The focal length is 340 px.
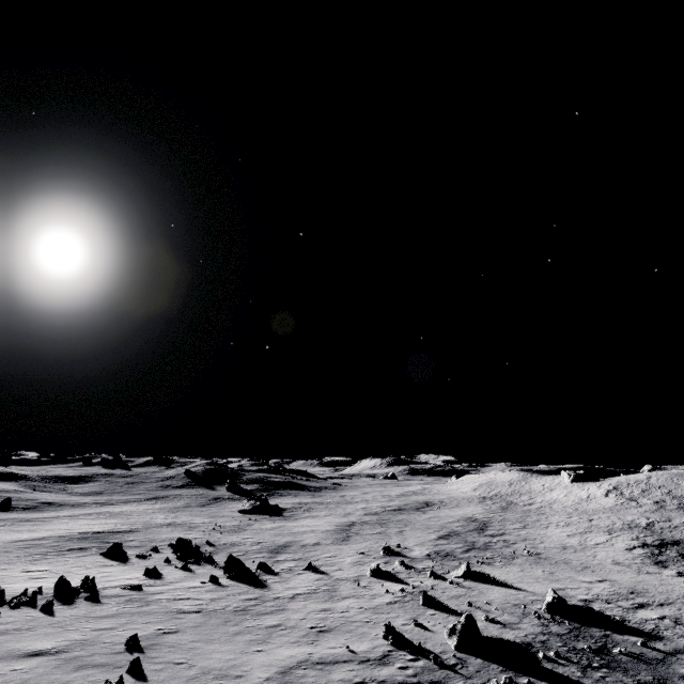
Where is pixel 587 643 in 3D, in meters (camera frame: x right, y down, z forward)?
(11.32, 13.93, 15.78)

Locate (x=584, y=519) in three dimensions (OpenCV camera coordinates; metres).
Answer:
(33.97, 24.98, 48.00)

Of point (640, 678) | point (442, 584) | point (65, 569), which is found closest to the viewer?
point (640, 678)

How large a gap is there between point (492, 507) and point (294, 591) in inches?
2173

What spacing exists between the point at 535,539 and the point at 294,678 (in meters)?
37.8

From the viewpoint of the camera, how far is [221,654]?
41.5 feet

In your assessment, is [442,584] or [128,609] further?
[442,584]

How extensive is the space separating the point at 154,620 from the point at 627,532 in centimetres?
5003

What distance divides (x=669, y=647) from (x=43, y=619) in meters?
28.0

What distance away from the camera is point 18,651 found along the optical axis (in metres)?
11.6

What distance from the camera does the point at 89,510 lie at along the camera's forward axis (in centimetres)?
6181

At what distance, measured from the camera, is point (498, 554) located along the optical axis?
32531 millimetres

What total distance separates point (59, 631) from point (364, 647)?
12313mm

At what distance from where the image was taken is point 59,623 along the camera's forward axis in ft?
47.3

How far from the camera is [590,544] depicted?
119 feet

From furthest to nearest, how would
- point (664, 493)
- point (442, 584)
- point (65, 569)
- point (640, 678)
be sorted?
point (664, 493) → point (65, 569) → point (442, 584) → point (640, 678)

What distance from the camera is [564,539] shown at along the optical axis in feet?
127

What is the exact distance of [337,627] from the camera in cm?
1611

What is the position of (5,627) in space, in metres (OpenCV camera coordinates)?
(-13.37, 11.37, 13.60)

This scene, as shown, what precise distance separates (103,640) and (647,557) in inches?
1686

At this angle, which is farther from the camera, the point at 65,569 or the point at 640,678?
the point at 65,569

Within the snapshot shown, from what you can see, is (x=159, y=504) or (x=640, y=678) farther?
(x=159, y=504)

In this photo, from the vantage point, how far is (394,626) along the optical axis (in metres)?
16.7
